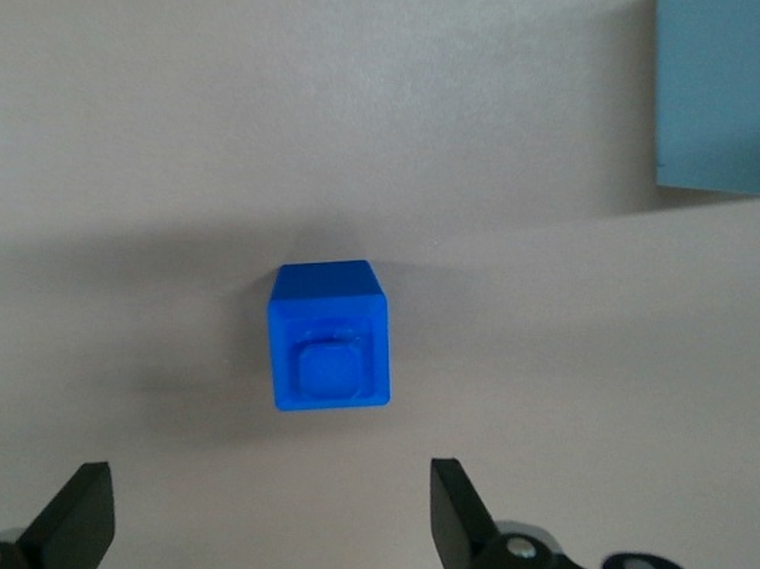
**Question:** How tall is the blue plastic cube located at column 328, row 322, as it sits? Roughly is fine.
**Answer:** 7 cm

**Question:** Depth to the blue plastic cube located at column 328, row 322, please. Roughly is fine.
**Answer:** 21 cm

